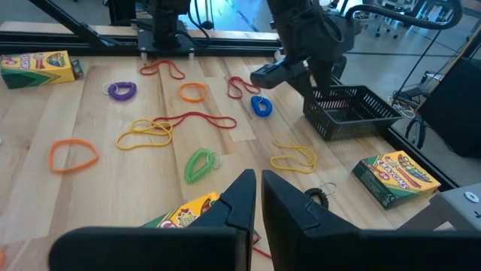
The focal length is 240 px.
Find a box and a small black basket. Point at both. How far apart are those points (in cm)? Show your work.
Box: pixel (396, 180), depth ≈ 34.2 cm
Small black basket: pixel (348, 114), depth ≈ 50.8 cm
Gap across the image ≈ 11.0 cm
Depth gap = 50.8 - 34.2 = 16.6 cm
Straight-line distance = √(gap across the image² + depth gap²) = √(11.0² + 16.6²) = 19.9 cm
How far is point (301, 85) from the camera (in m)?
0.38
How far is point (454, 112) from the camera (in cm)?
189.5
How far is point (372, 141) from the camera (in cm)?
45.0
